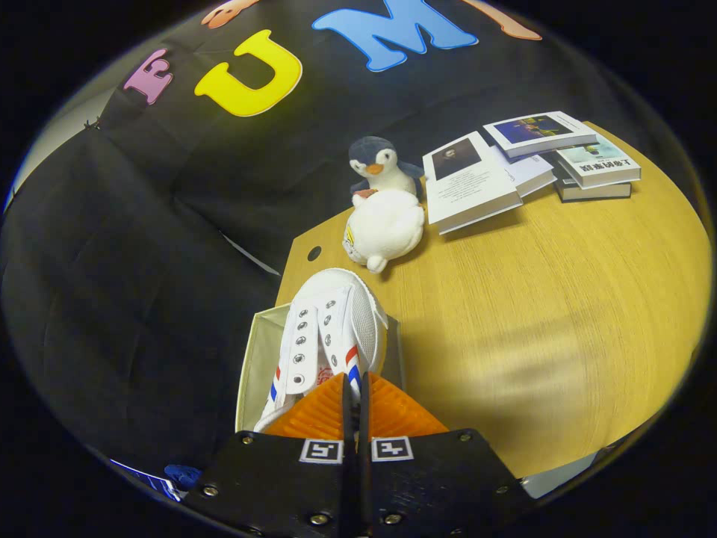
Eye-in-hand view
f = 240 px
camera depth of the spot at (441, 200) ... 410 mm.
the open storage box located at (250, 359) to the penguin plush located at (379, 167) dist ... 470 mm.
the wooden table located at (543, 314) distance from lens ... 261 mm.
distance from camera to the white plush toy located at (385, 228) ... 435 mm.
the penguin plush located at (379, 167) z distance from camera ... 456 mm.
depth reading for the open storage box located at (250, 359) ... 344 mm.
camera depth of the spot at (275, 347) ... 391 mm.
